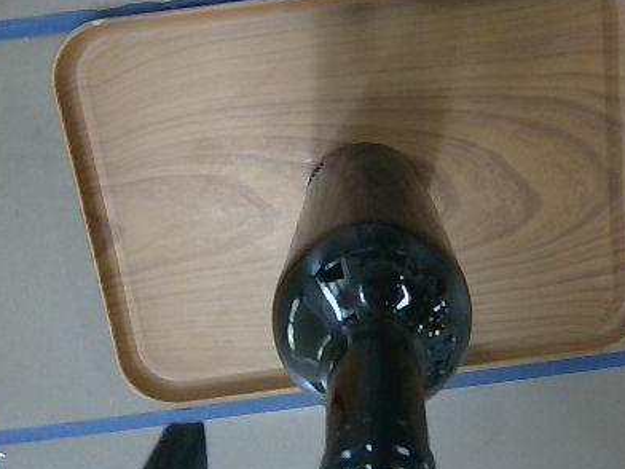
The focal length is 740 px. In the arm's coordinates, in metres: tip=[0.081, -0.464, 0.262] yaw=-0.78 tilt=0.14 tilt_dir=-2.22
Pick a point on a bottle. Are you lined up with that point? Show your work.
Bottle: at (370, 302)
Where the gripper would land: (402, 282)
Offset right in the image ≈ -0.011 m
Offset up in the image ≈ -0.005 m
Image right, in the arm's axes = (cos(yaw), sin(yaw)) = (cos(-0.78), sin(-0.78)) = (0.711, -0.703)
Image up, in the arm's axes = (-sin(yaw), cos(yaw)) = (0.703, 0.711)
Move = offset right × image right + offset up × image up = -0.011 × (0.711, -0.703) + (-0.005) × (0.703, 0.711) = (-0.011, 0.004) m
Goal = tip + move = (0.081, -0.464) + (-0.011, 0.004) = (0.070, -0.460) m
Distance to move = √((-0.011)² + 0.004²) = 0.012 m
Lined up (within 0.02 m)? 0.012 < 0.02, so yes
